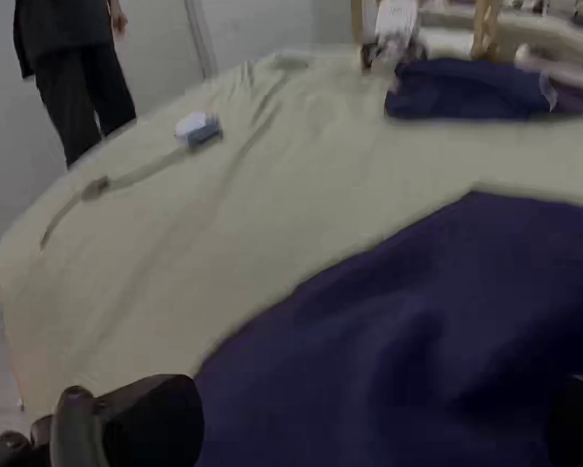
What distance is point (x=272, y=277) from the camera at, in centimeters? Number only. 25.2
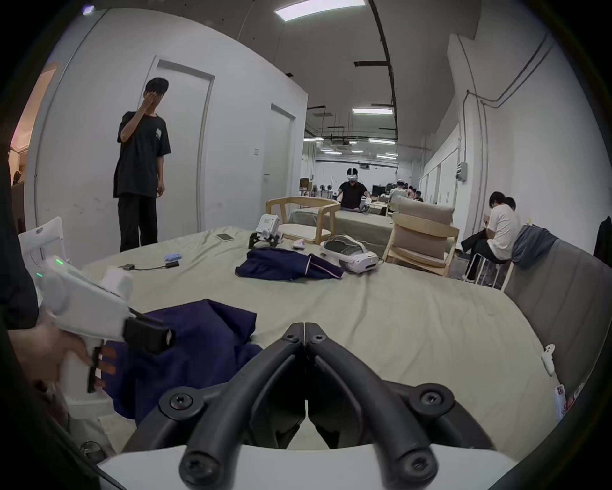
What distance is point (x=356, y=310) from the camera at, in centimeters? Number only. 49.6
